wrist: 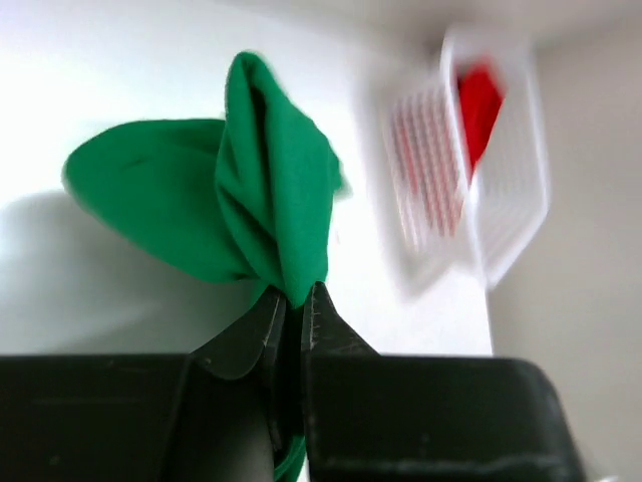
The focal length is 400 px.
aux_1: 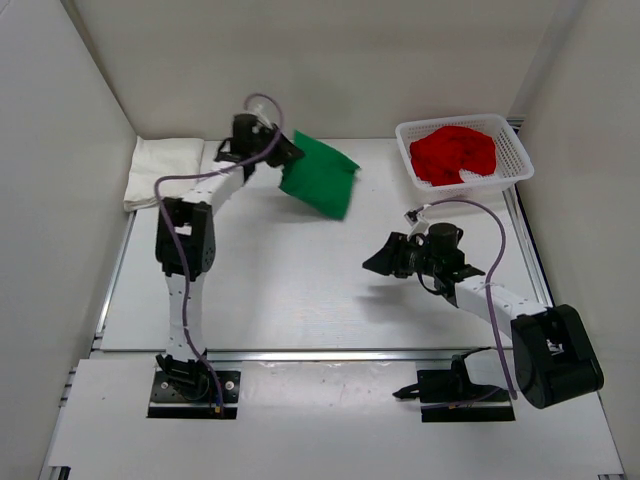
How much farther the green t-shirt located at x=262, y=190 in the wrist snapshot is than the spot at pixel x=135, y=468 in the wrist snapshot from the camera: 123 mm.
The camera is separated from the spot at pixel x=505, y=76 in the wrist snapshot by 578 mm.
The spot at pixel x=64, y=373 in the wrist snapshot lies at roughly 33 mm from the camera.
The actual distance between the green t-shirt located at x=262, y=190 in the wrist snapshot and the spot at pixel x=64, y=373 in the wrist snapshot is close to 124 mm.
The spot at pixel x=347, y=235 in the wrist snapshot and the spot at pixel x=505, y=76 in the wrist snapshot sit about 390 mm from each other.
